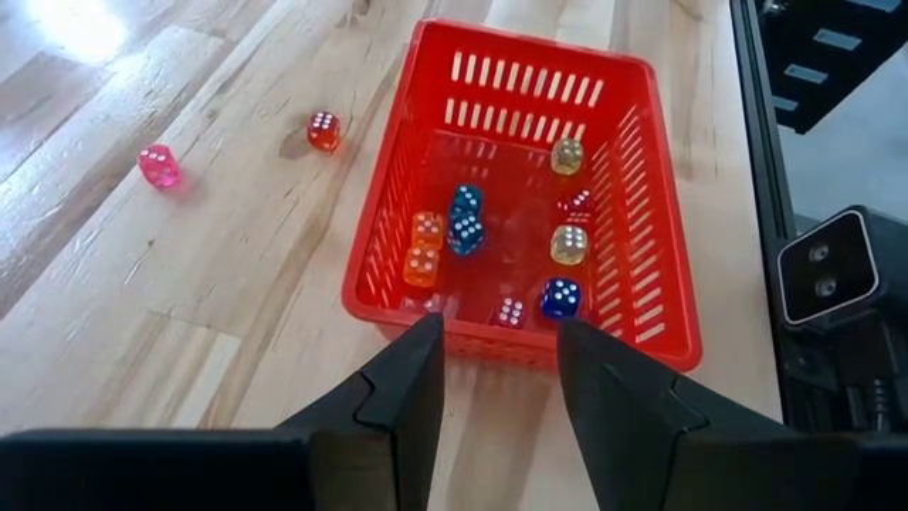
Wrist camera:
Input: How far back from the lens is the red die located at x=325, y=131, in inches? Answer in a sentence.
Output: The estimated depth of the red die located at x=325, y=131 from the camera is 9.1 inches.
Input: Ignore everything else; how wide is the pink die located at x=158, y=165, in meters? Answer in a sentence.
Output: A grasp on the pink die located at x=158, y=165 requires a jaw opening of about 0.016 meters.
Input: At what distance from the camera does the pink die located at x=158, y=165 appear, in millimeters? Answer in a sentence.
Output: The pink die located at x=158, y=165 appears at a camera distance of 207 millimeters.
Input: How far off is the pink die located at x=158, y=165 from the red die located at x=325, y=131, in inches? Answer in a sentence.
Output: From the red die located at x=325, y=131 to the pink die located at x=158, y=165 it is 3.0 inches.
